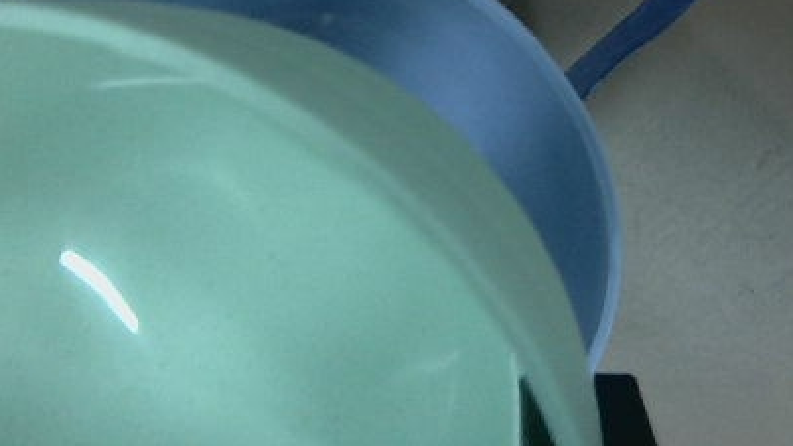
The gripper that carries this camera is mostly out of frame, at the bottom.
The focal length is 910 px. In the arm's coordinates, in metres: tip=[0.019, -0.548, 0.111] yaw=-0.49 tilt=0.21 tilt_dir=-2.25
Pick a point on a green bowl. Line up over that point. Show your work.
Green bowl: at (206, 298)
Spot straight below the gripper: (570, 284)
Error right in the picture ~ -0.078 m
Error up in the picture ~ 0.007 m
Picture right, in the arm's axes = (cos(yaw), sin(yaw)) = (cos(-0.49), sin(-0.49)) = (0.882, -0.471)
Picture up, in the arm's axes = (-sin(yaw), cos(yaw)) = (0.471, 0.882)
Move = error right * picture right + error up * picture up = -0.078 * (0.882, -0.471) + 0.007 * (0.471, 0.882) = (-0.065, 0.043) m
Goal = tip + move = (0.019, -0.548) + (-0.065, 0.043) = (-0.046, -0.505) m
Distance to move = sqrt((-0.065)**2 + 0.043**2) = 0.078 m
Lined up before the move (within 0.02 m)? 0.078 >= 0.02, so no
